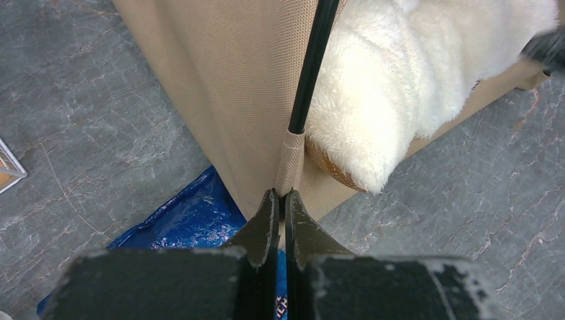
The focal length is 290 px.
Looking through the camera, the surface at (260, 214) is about 0.107 meters away.
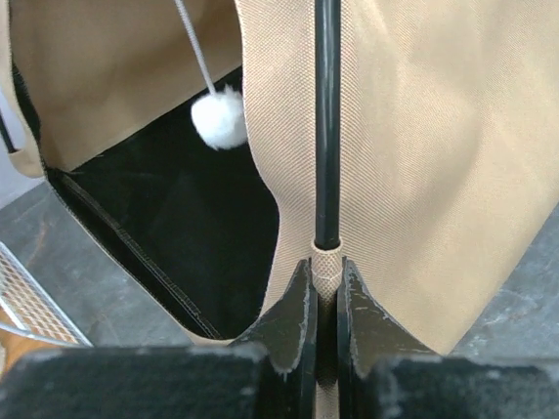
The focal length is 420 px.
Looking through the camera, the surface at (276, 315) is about 0.093 meters away.
